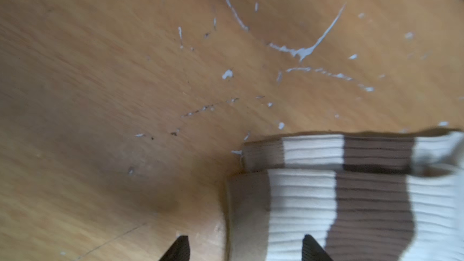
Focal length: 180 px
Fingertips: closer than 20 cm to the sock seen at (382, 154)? Yes
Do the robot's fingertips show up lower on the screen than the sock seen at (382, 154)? Yes
